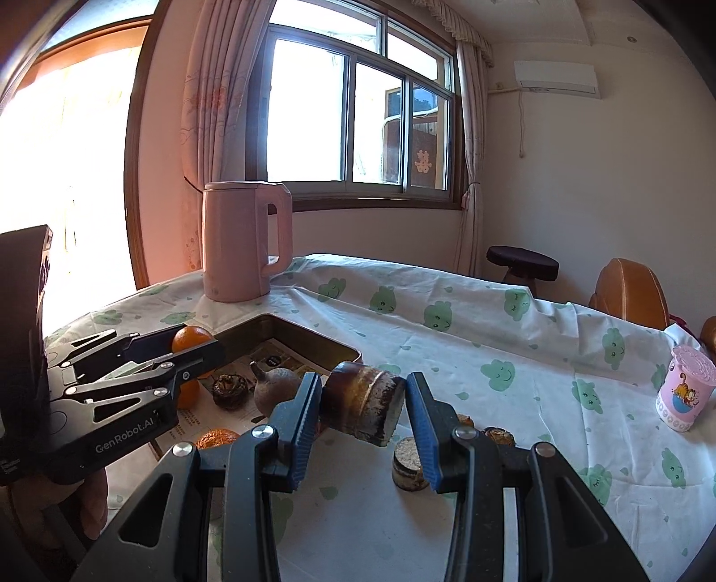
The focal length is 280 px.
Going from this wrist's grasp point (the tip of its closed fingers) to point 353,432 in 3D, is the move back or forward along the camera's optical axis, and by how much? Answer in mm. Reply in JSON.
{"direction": "back", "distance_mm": 21}

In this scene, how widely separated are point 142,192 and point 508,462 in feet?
4.081

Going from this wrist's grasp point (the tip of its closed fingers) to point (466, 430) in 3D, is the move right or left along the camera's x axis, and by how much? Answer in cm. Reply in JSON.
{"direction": "right", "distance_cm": 3.3}

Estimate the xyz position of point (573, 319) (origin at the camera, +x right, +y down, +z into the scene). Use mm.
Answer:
(313, 17, 318)

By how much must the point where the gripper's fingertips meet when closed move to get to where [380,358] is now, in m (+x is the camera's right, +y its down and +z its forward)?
(0.021, 0.022, 0.188)

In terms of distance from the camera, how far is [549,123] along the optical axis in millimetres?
1540

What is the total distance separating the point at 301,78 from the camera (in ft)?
3.465

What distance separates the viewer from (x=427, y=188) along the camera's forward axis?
1.946 metres

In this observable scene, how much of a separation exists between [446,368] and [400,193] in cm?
172.5

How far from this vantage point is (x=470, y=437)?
7.4 cm

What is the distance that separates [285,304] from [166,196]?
2.815 ft

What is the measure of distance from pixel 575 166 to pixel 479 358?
2367mm

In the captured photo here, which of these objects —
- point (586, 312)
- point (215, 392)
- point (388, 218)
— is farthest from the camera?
point (388, 218)

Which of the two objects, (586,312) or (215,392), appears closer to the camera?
(215,392)

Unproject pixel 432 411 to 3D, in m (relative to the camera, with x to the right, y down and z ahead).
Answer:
(0.025, 0.037, 0.090)

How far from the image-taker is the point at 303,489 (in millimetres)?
163

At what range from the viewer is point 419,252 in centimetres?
198.2

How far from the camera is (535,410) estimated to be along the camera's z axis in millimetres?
230

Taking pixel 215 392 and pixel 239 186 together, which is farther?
pixel 239 186

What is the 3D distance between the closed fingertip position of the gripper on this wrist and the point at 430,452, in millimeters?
59

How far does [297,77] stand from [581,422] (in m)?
1.685

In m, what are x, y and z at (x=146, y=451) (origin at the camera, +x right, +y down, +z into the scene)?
(-0.190, 0.126, 0.161)

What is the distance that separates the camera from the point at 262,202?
42.3 cm

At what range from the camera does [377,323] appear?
40.1cm

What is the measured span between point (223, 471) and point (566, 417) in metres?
0.305

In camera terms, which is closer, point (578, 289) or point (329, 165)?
point (329, 165)

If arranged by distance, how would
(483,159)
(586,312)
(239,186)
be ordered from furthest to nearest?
(483,159), (239,186), (586,312)
